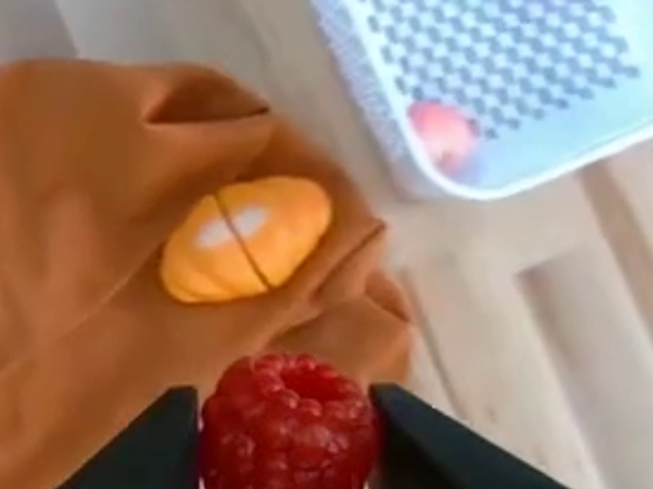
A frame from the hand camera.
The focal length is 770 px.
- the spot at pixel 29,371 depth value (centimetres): 31.6
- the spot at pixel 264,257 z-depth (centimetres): 30.0
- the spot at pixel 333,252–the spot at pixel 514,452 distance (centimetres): 11.9
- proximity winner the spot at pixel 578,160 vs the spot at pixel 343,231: spot at pixel 578,160
